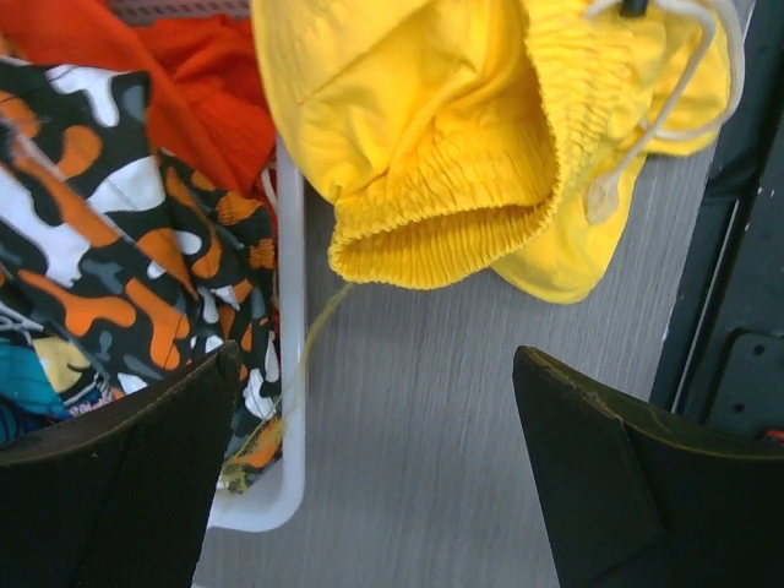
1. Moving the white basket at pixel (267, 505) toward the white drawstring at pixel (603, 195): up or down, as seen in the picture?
up
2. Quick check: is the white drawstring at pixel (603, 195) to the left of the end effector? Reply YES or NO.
NO
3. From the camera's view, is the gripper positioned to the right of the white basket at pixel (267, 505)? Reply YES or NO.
YES
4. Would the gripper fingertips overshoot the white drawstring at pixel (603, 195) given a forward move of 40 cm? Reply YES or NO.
YES
